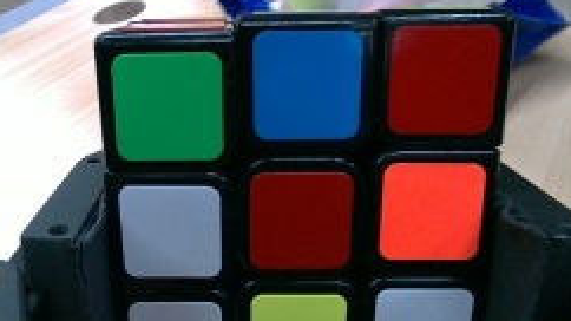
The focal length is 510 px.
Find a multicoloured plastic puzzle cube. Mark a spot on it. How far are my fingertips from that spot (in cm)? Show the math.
Where the fingertips would meet: pixel (276, 183), depth ~ 11.2 cm
Multicoloured plastic puzzle cube: pixel (303, 126), depth ~ 8.0 cm
Forward = object depth - fingertip depth = 8.0 - 11.2 = -3.2 cm
Right of the fingertips ~ 0.1 cm
Down from the fingertips ~ -0.9 cm
Straight-line distance = sqrt(forward**2 + right**2 + down**2) = sqrt((-3.2)**2 + 0.1**2 + (-0.9)**2) = 3.3 cm
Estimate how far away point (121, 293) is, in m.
0.09
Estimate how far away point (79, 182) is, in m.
0.09
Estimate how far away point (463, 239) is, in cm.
8.2
